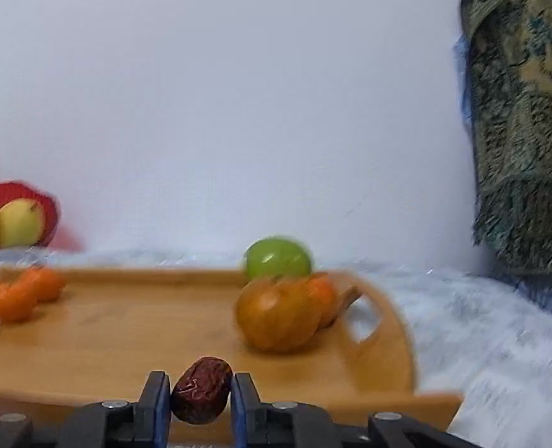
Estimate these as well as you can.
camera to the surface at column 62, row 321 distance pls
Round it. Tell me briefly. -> About 13 inches.
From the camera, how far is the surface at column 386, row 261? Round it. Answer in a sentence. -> Its depth is about 32 inches.
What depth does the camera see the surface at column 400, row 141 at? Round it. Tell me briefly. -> About 31 inches from the camera.
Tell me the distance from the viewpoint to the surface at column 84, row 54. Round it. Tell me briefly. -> 30 inches or so.
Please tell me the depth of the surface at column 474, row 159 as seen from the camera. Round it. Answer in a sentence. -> It's roughly 31 inches from the lens.
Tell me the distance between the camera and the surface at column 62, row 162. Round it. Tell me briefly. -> Depth: 31 inches.
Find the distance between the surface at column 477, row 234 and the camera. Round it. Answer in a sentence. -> The camera is 29 inches from the surface at column 477, row 234.
